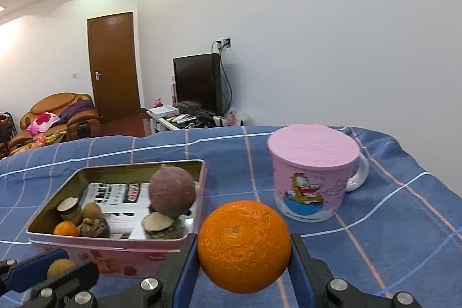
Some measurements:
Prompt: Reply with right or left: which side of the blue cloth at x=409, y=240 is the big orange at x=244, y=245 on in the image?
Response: left

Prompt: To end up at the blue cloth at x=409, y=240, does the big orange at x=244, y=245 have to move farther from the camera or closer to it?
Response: farther

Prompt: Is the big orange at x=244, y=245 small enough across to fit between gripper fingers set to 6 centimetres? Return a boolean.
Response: true

